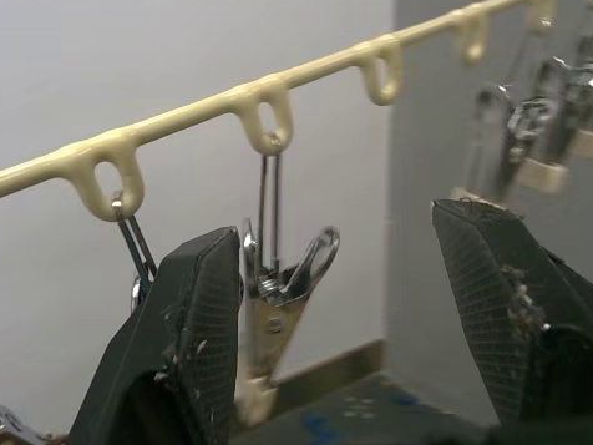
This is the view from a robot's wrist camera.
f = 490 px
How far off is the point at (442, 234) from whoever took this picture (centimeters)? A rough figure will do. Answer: Looks like 10 centimeters.
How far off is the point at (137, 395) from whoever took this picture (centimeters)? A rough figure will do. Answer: Looks like 6 centimeters.
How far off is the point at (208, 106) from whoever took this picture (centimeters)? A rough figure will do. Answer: Looks like 14 centimeters.
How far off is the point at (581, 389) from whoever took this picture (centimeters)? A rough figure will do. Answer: Looks like 7 centimeters.
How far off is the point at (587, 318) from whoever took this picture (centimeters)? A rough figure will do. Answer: Looks like 6 centimeters.
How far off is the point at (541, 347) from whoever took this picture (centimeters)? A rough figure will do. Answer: Looks like 7 centimeters.
